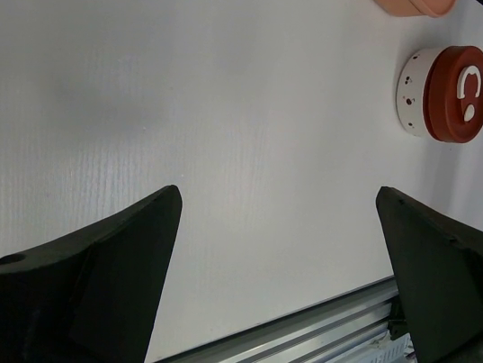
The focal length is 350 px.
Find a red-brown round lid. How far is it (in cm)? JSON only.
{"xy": [459, 92], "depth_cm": 39.6}
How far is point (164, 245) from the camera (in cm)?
12.8
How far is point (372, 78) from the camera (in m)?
0.396
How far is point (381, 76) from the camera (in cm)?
40.5
